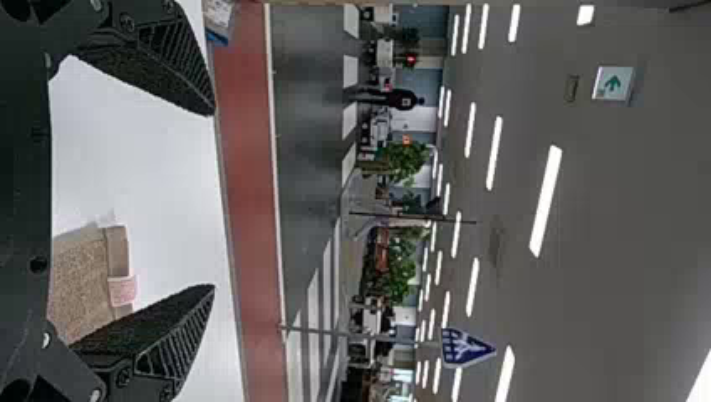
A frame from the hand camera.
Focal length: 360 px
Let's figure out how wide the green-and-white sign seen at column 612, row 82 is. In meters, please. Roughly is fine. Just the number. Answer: 0.24
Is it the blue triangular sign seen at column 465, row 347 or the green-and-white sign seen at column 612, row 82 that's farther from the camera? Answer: blue triangular sign
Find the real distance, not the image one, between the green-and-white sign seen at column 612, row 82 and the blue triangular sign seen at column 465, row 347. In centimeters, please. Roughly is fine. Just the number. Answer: 240
